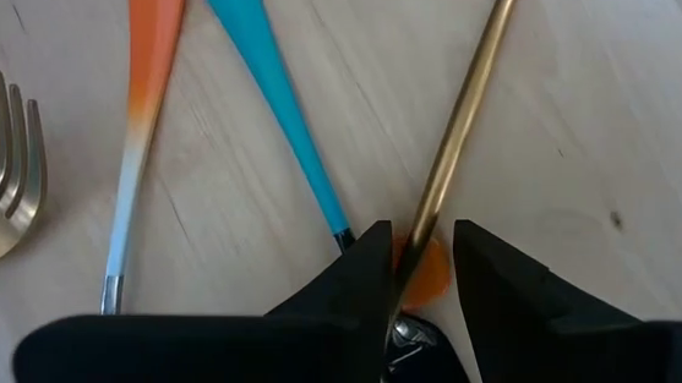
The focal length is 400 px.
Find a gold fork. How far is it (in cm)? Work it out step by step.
Position in the image: (17, 154)
Opposite edges: (18, 88), (18, 242)
Size in pixels = 242 - 88 = 154 px
Physical size ≈ 4.7 cm
Distance = focal length * physical size / size in pixels = 400 * 4.7 / 154 = 12.2 cm
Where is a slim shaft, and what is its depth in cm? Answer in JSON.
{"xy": [476, 77], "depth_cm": 11.5}
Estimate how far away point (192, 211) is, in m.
0.12
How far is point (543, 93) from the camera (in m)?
0.12
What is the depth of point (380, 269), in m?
0.07
